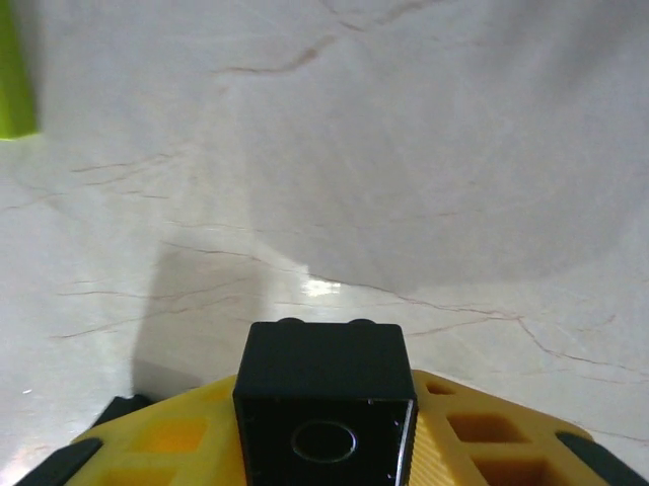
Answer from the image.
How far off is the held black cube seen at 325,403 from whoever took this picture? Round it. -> 7 cm
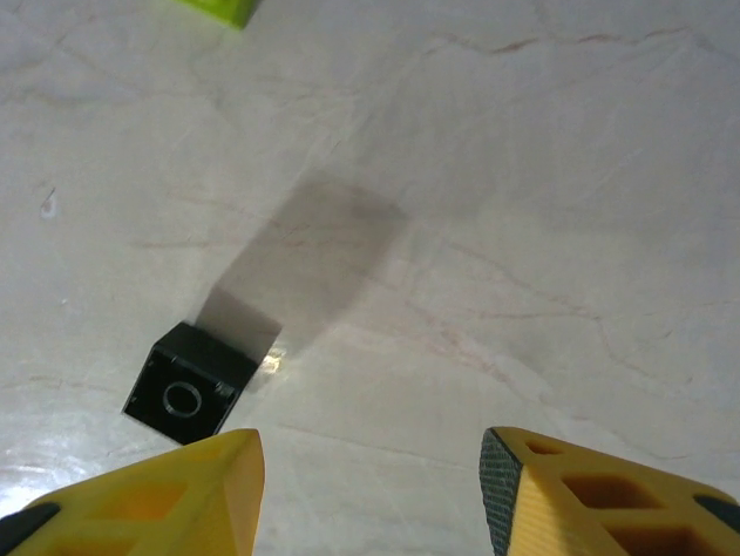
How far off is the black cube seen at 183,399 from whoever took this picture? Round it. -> 15 cm
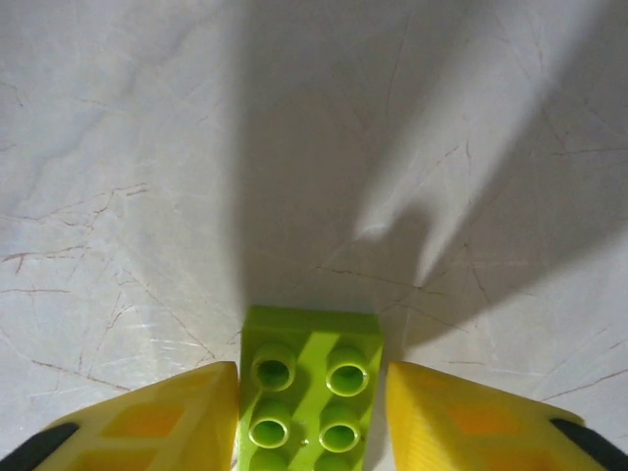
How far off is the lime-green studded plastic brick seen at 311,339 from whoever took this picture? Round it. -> 9 cm
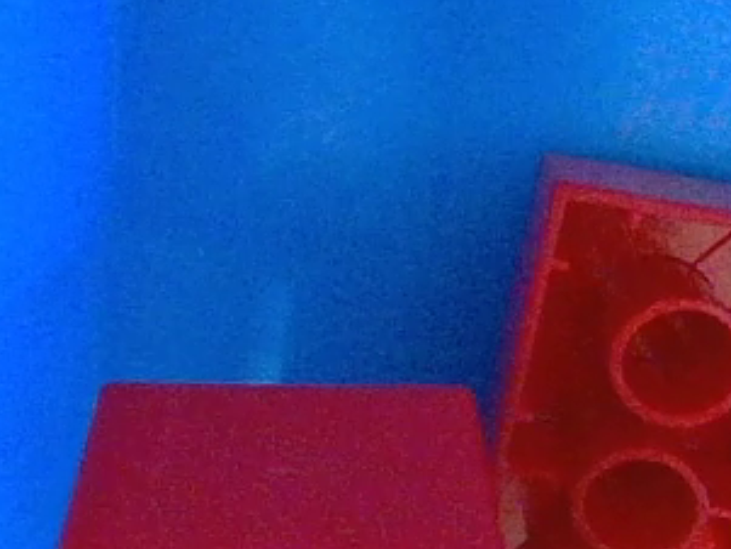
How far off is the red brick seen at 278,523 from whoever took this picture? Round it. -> 7 cm
